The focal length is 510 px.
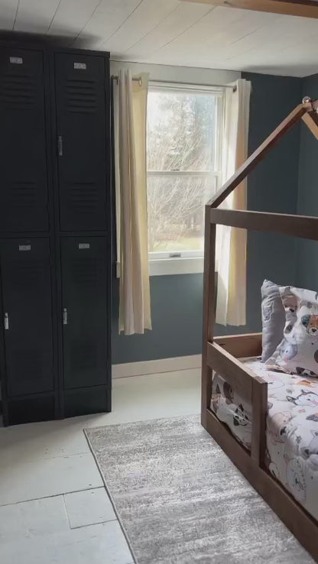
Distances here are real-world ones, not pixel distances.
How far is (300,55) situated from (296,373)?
189 centimetres

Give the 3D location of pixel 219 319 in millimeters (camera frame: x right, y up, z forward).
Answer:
(441, -269, 3713)

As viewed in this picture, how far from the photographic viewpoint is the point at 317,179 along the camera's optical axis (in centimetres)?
366

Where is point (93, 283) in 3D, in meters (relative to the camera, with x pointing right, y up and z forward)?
(-0.38, -0.01, 2.95)

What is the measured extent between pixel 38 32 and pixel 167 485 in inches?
92.0

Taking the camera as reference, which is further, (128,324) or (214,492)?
(128,324)

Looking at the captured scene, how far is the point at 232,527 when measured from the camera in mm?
2080

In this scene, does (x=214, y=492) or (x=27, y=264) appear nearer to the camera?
(x=214, y=492)

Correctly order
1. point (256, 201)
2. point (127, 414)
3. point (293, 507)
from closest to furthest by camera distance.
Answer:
point (293, 507) < point (127, 414) < point (256, 201)

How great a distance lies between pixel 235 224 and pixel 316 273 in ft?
4.85

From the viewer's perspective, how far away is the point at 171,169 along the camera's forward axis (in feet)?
11.7

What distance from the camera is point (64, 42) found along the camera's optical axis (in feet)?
9.25

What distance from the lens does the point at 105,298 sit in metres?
2.99

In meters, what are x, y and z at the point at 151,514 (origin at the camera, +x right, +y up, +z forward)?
(-0.03, -0.99, 2.16)

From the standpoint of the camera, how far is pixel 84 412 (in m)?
3.10

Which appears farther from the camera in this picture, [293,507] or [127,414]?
[127,414]

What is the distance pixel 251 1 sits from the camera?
6.79ft

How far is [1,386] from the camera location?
2865 millimetres

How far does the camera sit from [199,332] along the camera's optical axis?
12.5ft

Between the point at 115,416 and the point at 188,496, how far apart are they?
894mm

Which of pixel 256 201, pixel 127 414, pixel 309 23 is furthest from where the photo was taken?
pixel 256 201

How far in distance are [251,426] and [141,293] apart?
128 centimetres

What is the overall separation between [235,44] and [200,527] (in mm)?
2455
